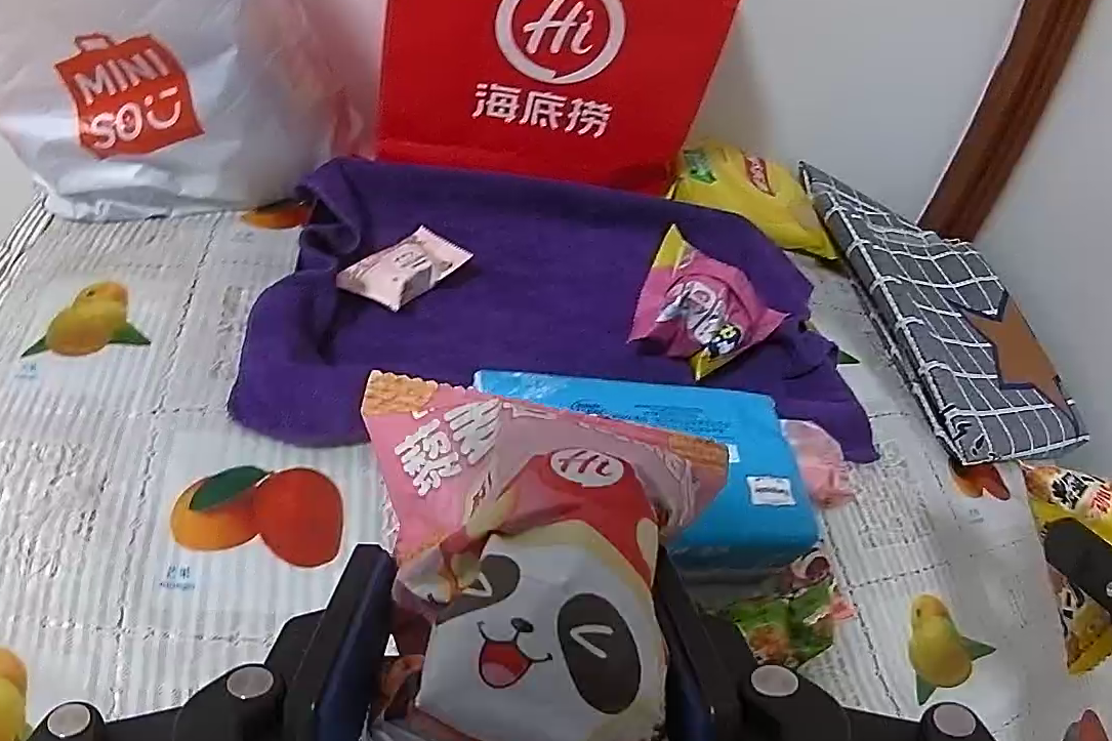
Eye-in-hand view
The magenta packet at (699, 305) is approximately eight centimetres in width.
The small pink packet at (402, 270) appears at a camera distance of thirty-six centimetres.
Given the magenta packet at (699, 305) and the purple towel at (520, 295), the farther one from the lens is the purple towel.
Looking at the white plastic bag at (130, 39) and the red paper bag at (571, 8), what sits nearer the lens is the white plastic bag.
